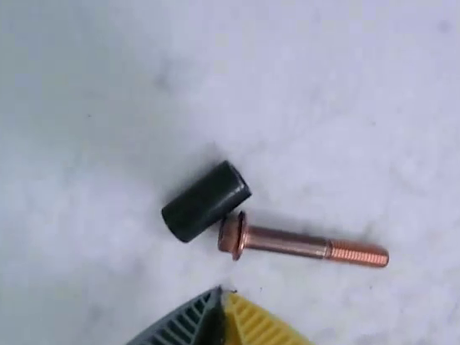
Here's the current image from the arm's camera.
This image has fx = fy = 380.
the loose sleeve @ x=205, y=200_width: 17 mm
the loose sleeve @ x=205, y=200 long side: 33 mm
sensor-to-loose sleeve @ x=205, y=200 distance: 133 mm
